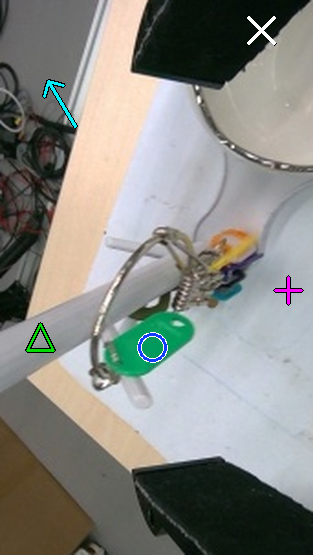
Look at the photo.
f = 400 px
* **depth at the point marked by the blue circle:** 0.164 m
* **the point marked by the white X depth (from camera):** 0.087 m
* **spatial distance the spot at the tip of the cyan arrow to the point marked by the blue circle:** 1.260 m
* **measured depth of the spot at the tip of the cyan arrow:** 1.220 m
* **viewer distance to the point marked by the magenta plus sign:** 0.329 m
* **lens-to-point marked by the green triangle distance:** 0.144 m
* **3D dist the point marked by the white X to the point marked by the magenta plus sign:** 0.264 m
